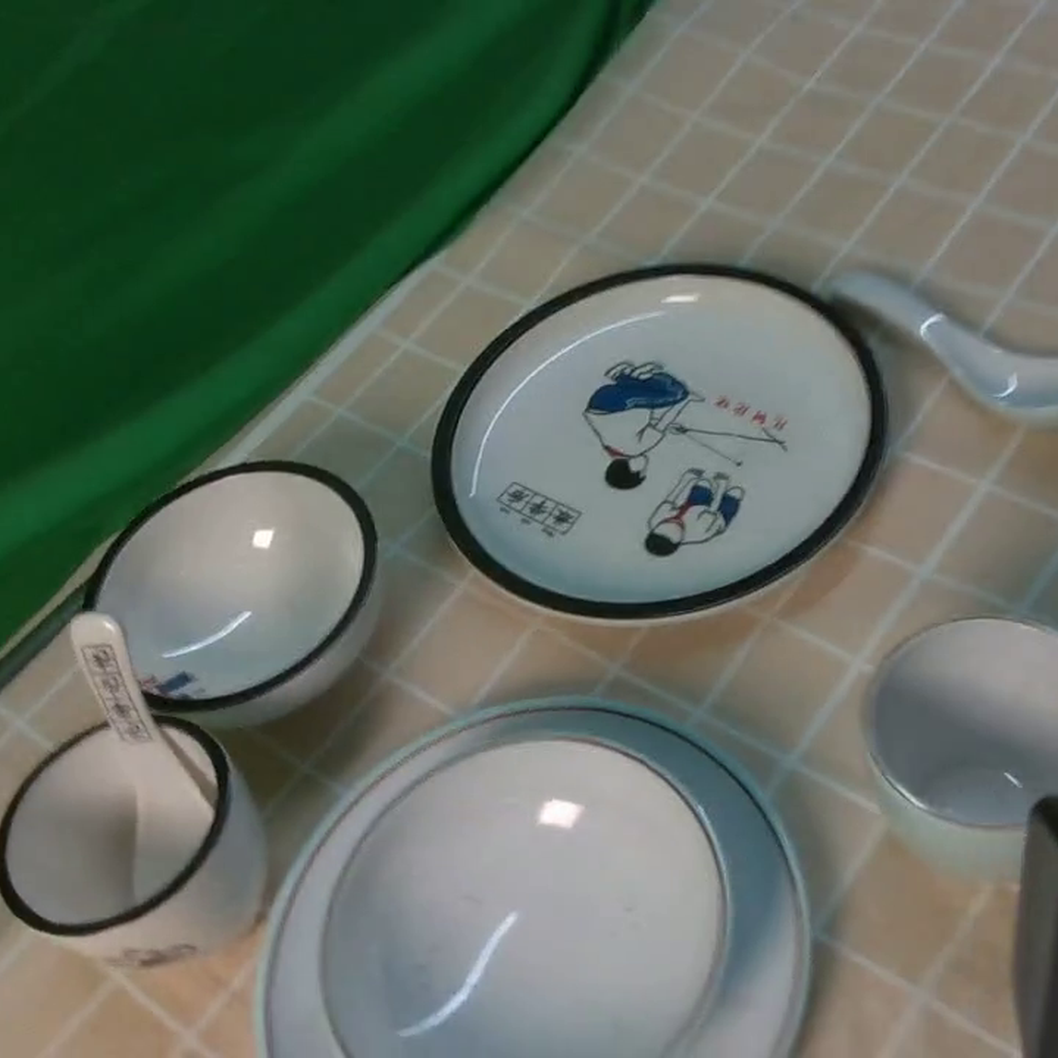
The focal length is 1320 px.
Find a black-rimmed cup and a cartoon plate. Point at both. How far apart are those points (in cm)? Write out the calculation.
Black-rimmed cup: pixel (212, 902), depth ≈ 41.4 cm
Cartoon plate: pixel (660, 441), depth ≈ 56.3 cm
Offset across the image ≈ 21.1 cm
Depth offset = 56.3 - 41.4 = 14.9 cm
Distance = √(offset across the image² + depth offset²) = √(21.1² + 14.9²) = 25.8 cm
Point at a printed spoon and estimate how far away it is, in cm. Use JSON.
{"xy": [110, 685], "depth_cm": 41.9}
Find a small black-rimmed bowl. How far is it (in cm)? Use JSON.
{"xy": [232, 589], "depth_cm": 52.8}
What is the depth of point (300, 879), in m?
0.453
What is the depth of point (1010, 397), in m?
0.542
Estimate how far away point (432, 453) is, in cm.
58.9
